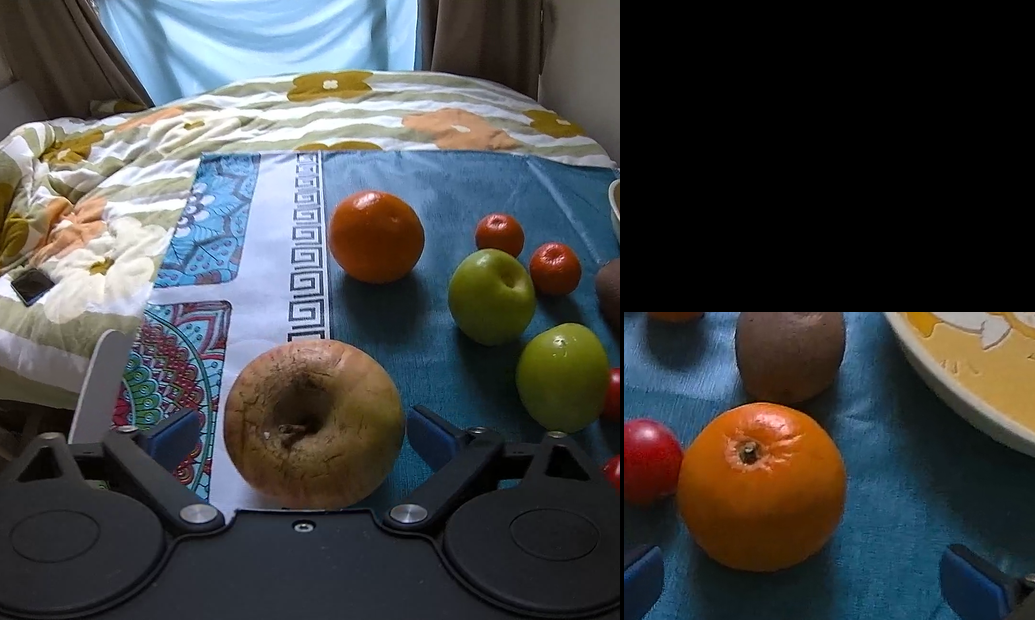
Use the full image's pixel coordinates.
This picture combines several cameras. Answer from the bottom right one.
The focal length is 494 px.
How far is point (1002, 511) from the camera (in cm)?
20.3
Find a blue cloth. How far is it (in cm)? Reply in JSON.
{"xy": [924, 557], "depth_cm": 18.9}
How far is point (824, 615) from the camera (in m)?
0.174
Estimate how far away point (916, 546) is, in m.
0.191
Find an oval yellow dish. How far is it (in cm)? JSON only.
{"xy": [1030, 326], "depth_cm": 26.3}
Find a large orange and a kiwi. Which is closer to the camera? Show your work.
Large orange: pixel (763, 484), depth: about 15.2 cm
Kiwi: pixel (790, 339), depth: about 20.1 cm
Depths: 15.2 < 20.1
Closer: large orange
